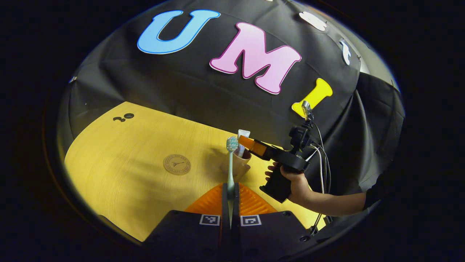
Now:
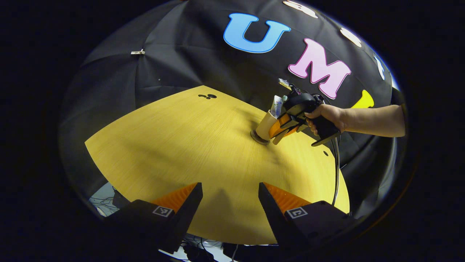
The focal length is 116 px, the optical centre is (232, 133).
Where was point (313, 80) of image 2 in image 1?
[246, 75]
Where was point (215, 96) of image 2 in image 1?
[133, 115]
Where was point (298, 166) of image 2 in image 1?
hidden
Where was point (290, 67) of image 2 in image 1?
[213, 62]
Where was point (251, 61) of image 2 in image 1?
[166, 64]
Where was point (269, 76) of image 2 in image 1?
[188, 78]
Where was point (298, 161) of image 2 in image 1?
hidden
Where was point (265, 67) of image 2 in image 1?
[182, 68]
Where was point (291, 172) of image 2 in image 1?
hidden
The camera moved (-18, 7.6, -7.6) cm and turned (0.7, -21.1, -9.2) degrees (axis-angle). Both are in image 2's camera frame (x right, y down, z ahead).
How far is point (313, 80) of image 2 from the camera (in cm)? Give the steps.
Match in image 1: (246, 75)
Lens distortion: too large to triangulate
Estimated depth ≈ 46.6 cm
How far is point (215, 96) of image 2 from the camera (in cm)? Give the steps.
Match in image 1: (133, 115)
Lens distortion: too large to triangulate
Estimated depth ≈ 60.2 cm
